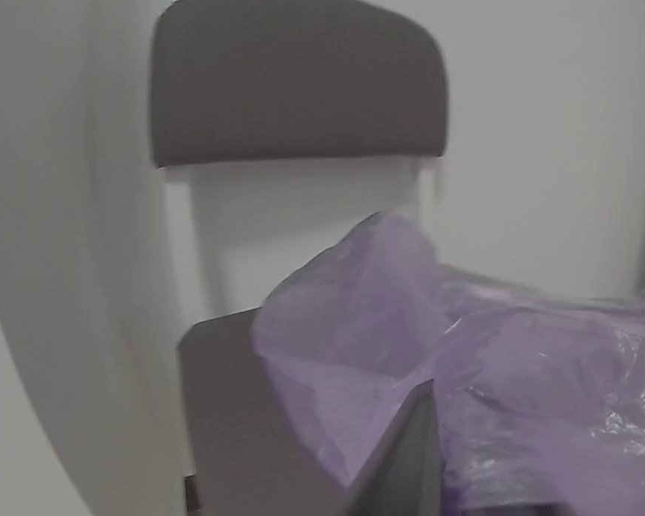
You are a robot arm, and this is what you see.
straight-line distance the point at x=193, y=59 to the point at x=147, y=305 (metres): 0.331
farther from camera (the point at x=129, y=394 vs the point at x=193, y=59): point at x=129, y=394
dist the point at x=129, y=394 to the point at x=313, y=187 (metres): 0.373
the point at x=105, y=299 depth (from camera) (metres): 0.482
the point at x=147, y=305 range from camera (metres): 0.542
